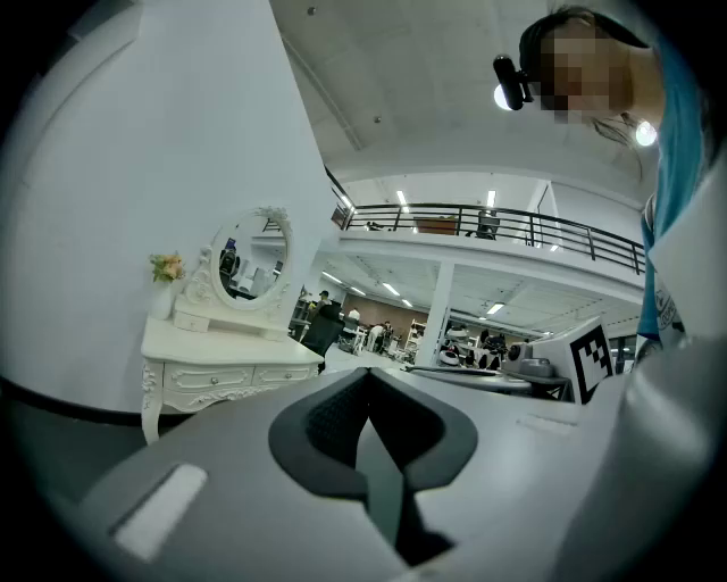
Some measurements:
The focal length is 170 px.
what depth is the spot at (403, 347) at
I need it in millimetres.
6142
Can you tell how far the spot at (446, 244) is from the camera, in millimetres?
2547
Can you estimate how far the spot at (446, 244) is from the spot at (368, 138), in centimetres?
350.4
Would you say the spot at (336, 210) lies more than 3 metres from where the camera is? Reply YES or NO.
YES
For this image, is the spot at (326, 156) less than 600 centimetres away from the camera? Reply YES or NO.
YES
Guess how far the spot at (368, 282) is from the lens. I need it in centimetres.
568.2
